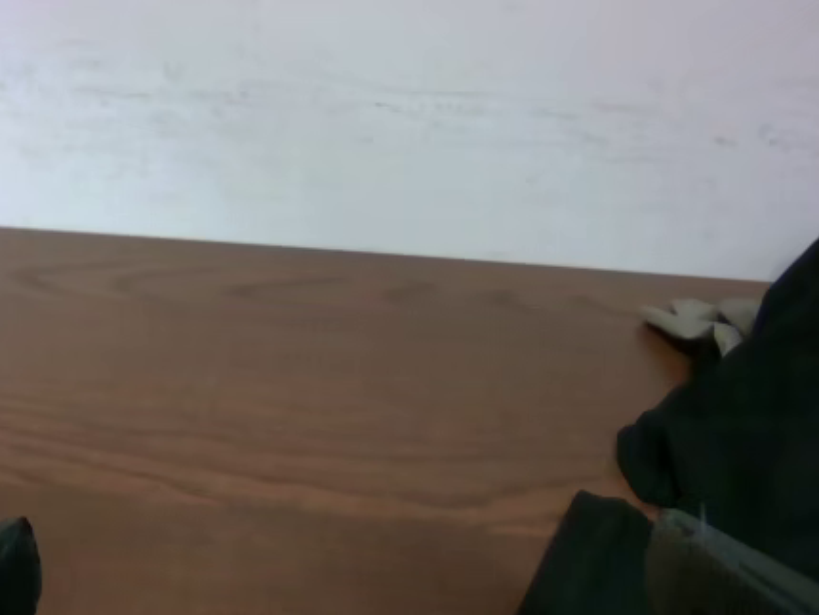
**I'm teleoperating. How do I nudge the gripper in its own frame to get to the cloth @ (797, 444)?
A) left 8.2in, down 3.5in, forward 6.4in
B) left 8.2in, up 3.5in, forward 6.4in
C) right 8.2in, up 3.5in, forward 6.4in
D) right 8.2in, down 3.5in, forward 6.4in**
D) right 8.2in, down 3.5in, forward 6.4in

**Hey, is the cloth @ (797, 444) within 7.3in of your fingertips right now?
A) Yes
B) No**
B) No

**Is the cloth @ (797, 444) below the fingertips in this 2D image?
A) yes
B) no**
B) no

